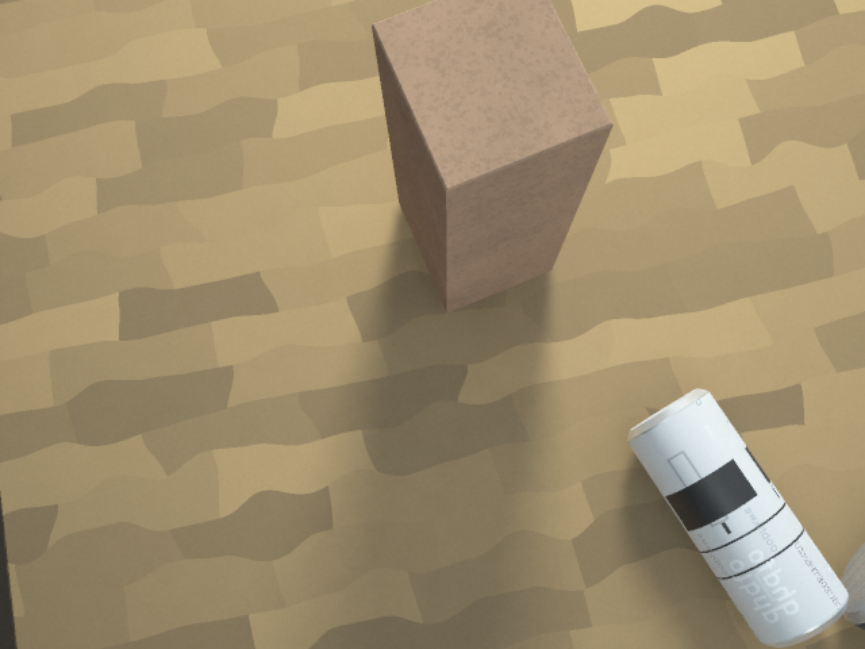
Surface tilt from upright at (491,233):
0 deg
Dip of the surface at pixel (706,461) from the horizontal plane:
8 deg
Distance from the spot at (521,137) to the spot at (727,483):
22.7 centimeters
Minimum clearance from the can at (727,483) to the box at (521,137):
10.6 centimeters
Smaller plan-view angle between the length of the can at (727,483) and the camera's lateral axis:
59 deg
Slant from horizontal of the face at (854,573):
90 deg
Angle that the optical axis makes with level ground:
77 deg
